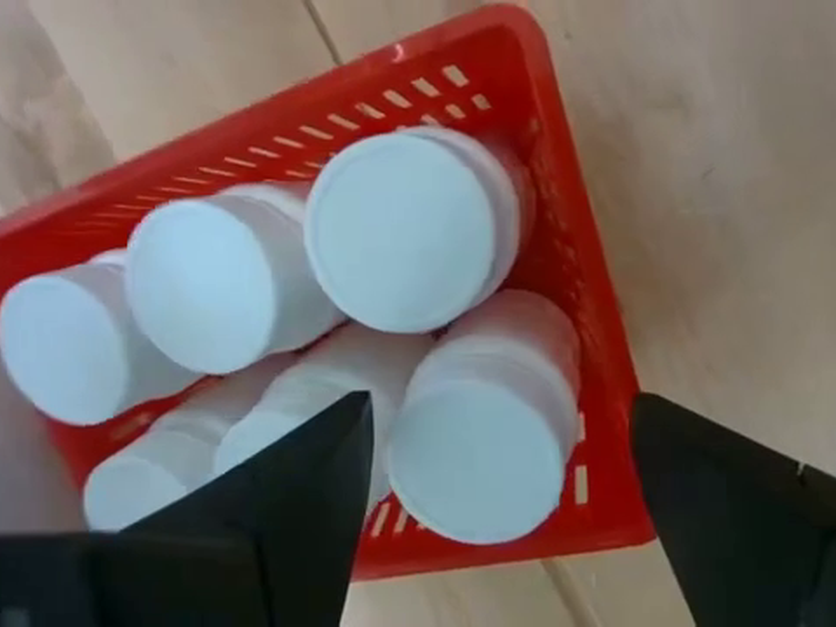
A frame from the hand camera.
**Within 4.2 centimetres, is the end effector aimed at the red basket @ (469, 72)? Answer yes or no.**
no

